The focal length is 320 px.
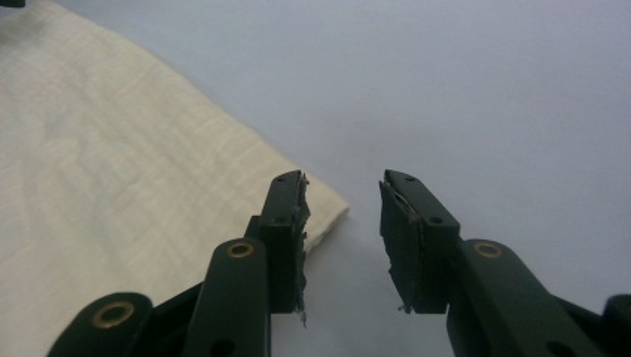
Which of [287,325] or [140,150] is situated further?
[140,150]

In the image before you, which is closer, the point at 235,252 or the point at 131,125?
the point at 235,252

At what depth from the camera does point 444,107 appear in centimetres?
17.3

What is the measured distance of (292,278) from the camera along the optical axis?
0.076 metres

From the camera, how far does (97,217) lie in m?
0.158

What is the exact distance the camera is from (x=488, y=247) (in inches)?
2.80

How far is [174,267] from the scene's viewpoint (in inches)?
5.10

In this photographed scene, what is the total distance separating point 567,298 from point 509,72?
4.88 inches

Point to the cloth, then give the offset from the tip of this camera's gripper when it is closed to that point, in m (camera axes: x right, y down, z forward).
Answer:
(136, 185), offset (-0.101, -0.005, 0.054)

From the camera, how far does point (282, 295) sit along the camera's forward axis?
77 millimetres

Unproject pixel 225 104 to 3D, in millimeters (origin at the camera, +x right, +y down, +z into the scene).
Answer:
(-53, -44, 192)

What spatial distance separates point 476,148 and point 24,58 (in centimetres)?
31.6

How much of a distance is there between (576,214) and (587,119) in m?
0.057

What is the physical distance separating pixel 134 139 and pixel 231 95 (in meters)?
0.060

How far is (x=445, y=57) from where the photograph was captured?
194 mm

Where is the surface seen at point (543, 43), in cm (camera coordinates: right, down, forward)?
(13.7, -8.1, 19.1)

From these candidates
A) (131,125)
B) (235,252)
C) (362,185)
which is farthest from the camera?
(131,125)

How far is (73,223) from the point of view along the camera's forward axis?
0.158 m
